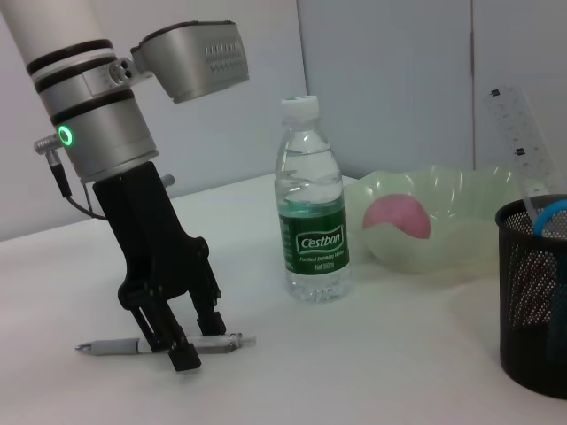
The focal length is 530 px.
Which has the lower depth value, the spot at pixel (358, 54) or the pen at (226, 340)?

The pen at (226, 340)

Which has the lower depth value, the spot at pixel (513, 313) or the bottle at (310, 213)?

The spot at pixel (513, 313)

Which has the lower depth value, the spot at pixel (172, 32) or the spot at pixel (511, 50)?

The spot at pixel (172, 32)

Which has the lower depth value, the spot at pixel (347, 55) or the spot at pixel (415, 234)?

The spot at pixel (415, 234)

How far back from the lens is the peach at (398, 217)?

52.4 cm

Check whether the distance from the camera to the spot at pixel (283, 225) is below 100 cm. Answer yes or no.

Yes

If I drew a straight line from the peach at (398, 217) to the bottle at (310, 213), how long would it be?

11.7 cm

